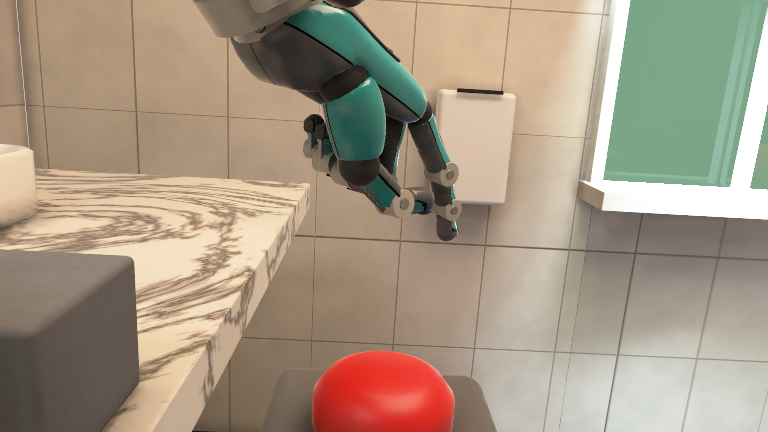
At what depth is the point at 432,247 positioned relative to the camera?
1.627 metres

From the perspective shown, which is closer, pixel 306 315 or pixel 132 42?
pixel 132 42

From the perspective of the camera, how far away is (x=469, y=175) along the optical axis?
1473 millimetres

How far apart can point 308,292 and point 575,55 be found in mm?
1011

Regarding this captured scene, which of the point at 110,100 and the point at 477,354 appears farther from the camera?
the point at 477,354

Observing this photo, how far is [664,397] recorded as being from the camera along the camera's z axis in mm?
1756

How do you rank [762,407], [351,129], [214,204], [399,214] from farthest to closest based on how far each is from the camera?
[762,407]
[214,204]
[399,214]
[351,129]

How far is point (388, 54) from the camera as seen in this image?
0.194 metres

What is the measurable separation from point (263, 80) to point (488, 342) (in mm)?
1614

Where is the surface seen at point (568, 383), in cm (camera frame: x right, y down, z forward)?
(58.0, 52.6, 173.8)

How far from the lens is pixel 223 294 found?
0.524 m

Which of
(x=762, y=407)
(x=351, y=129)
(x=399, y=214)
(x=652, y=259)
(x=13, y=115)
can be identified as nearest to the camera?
(x=351, y=129)

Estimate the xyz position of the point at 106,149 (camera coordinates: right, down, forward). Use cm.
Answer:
(-77.4, -18.6, 154.4)

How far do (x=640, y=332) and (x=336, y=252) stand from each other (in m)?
0.965

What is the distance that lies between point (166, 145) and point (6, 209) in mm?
886

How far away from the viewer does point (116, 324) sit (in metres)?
0.322

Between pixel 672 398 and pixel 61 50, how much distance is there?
81.53 inches

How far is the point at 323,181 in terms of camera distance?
1.576 meters

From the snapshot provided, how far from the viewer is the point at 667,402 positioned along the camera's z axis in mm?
1760

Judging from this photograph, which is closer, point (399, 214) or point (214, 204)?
point (399, 214)

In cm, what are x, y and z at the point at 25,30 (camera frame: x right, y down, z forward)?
(-95.1, -49.2, 146.8)

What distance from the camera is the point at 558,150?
1567mm

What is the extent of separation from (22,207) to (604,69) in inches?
53.86
